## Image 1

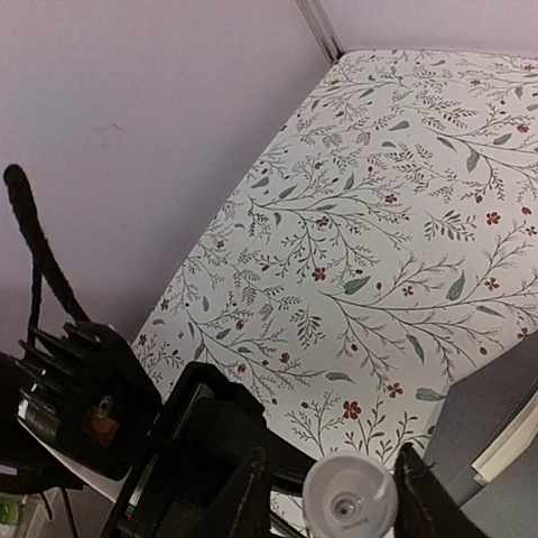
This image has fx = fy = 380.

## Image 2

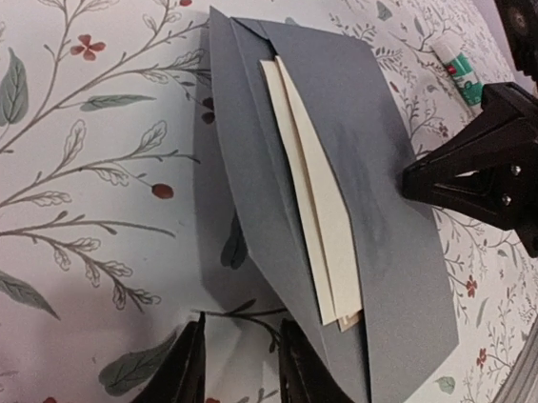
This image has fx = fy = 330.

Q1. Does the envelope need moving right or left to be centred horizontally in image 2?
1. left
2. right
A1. 1.

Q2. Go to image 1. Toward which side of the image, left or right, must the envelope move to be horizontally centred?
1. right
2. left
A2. 2.

